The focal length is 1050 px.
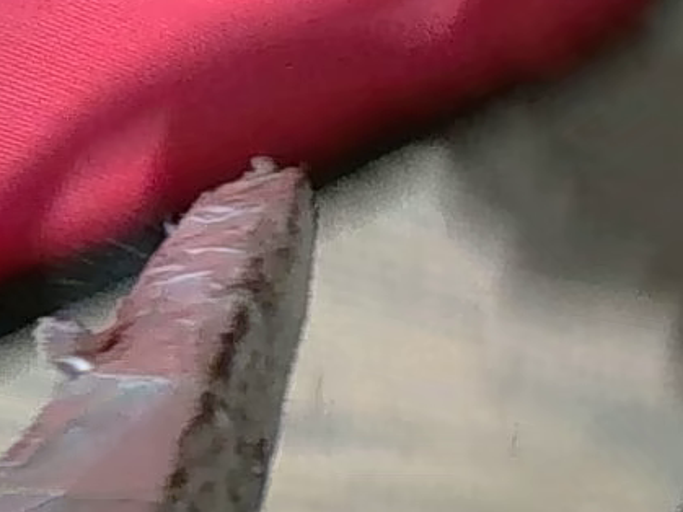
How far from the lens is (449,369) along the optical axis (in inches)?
11.34

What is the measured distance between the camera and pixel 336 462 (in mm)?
313

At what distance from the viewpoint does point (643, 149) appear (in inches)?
9.60

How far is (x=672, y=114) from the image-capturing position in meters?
0.24

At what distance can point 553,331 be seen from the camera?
0.916 feet

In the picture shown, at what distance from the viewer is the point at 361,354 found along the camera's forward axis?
0.29 meters

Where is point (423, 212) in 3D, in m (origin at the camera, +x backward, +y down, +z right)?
(-0.257, -0.010, 0.020)

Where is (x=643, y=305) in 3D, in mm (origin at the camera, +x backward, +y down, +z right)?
(-272, 13, 80)

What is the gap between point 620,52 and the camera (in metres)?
0.23

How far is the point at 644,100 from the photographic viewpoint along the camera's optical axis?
0.24m

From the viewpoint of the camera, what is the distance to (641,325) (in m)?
0.28

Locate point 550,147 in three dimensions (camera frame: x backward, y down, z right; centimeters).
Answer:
(-24.4, -2.5, 4.9)
